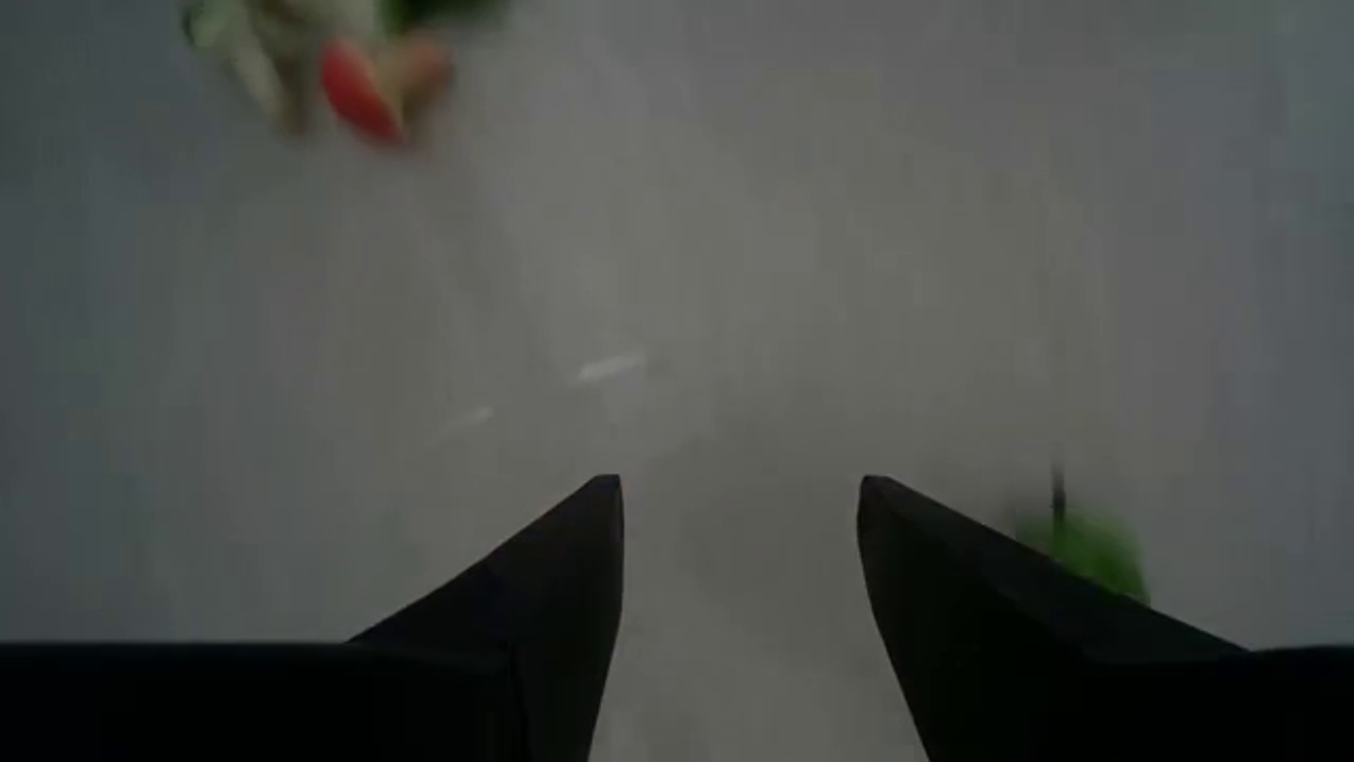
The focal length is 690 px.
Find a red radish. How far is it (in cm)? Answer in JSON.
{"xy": [383, 81], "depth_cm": 19.1}
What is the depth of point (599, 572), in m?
0.085
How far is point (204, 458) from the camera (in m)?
0.185
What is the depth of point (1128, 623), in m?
0.061
